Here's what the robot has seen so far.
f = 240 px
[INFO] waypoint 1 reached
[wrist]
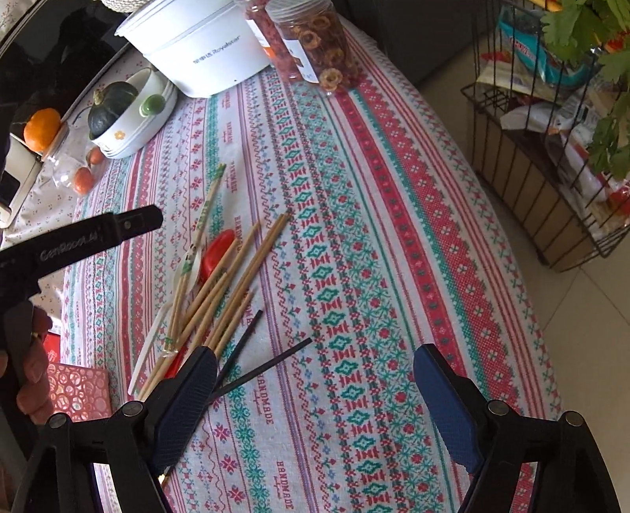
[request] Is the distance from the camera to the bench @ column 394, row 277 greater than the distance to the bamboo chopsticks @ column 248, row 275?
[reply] No.
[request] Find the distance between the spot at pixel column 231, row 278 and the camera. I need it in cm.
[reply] 24.7
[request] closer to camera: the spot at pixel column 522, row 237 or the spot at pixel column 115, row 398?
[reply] spot at pixel column 115, row 398
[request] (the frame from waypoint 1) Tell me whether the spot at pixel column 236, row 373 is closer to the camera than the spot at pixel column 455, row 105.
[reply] Yes.
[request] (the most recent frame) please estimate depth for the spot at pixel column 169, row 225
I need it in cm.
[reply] 30.4
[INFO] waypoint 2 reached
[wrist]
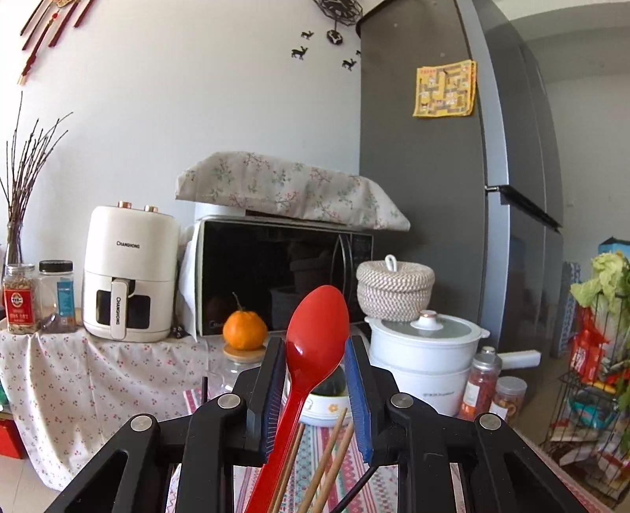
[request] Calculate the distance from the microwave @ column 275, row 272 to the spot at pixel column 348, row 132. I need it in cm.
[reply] 77.6
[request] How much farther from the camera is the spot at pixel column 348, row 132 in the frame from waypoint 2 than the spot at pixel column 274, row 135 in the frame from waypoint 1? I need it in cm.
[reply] 84.2
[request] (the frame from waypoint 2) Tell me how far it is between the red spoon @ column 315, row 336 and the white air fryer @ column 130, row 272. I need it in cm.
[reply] 56.7
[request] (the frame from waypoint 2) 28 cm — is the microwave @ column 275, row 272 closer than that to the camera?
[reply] No.
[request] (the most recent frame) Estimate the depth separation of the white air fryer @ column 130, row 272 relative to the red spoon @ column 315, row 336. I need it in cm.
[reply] 40.7
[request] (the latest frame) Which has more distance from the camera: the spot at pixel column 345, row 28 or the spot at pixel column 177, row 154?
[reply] spot at pixel column 345, row 28
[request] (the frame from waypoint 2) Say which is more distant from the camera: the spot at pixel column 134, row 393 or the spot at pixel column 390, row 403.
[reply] spot at pixel column 134, row 393
